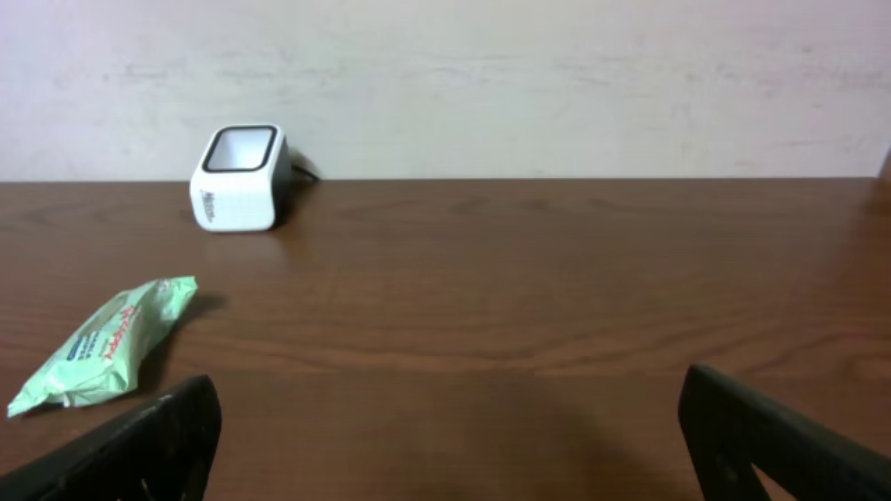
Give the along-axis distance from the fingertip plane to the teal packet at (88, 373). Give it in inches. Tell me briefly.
6.0 in from the fingertips.
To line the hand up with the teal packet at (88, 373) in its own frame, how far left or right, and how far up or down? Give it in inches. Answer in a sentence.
It's 8.9 in to the left and 4.7 in down in the gripper's frame.
